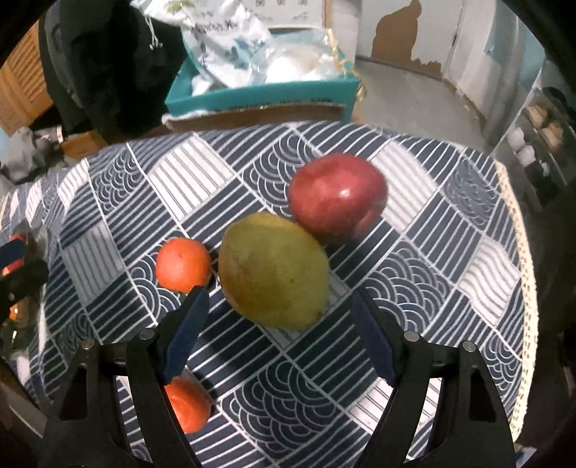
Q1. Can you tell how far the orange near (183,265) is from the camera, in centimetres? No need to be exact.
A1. about 15 cm

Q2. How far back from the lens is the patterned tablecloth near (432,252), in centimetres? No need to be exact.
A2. about 17 cm

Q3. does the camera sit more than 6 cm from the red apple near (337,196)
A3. yes

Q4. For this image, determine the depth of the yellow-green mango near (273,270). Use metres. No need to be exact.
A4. about 0.12 m

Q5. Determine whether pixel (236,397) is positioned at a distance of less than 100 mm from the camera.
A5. no

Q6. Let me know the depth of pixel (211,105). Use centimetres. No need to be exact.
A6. about 33 cm

